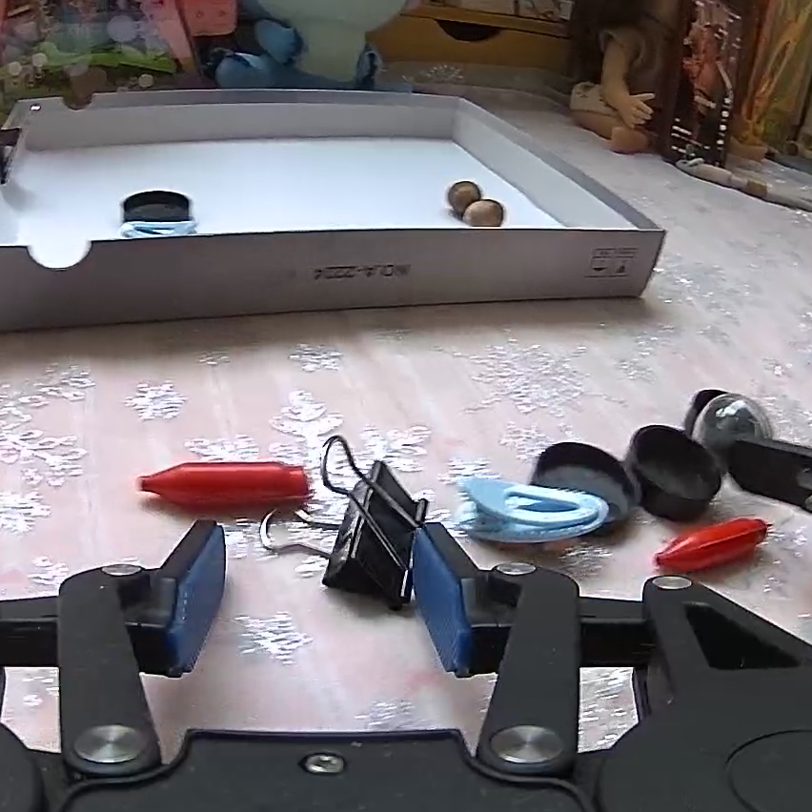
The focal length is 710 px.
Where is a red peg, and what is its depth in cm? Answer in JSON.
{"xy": [224, 481], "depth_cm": 18.6}
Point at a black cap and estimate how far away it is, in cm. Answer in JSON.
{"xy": [157, 208], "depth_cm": 32.4}
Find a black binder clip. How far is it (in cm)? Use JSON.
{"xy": [376, 533], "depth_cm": 16.9}
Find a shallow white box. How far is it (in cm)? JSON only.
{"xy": [310, 285], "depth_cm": 26.7}
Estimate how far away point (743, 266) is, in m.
0.380
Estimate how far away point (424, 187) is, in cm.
40.5
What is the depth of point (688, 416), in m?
0.233
